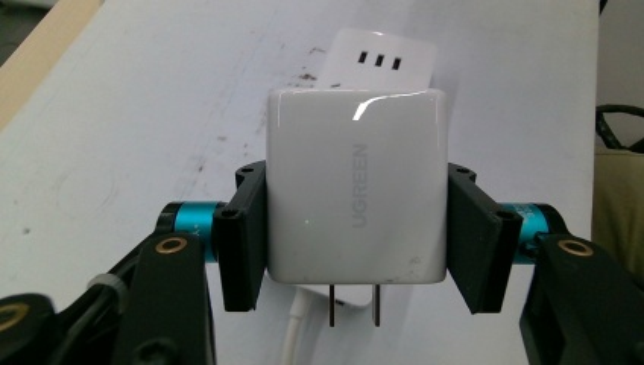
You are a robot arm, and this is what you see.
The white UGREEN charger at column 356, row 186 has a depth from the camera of 0.089 meters.
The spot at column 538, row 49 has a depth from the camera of 0.292 meters.
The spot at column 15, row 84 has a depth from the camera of 0.334 meters.
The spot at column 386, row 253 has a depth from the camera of 0.090 meters.
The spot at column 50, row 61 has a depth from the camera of 0.342 meters.
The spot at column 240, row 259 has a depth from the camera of 0.075 meters.
